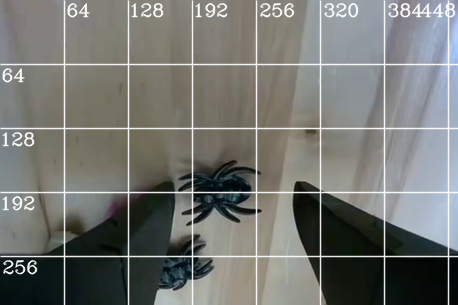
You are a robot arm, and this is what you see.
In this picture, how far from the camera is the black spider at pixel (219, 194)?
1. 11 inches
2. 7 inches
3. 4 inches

3. 4 inches

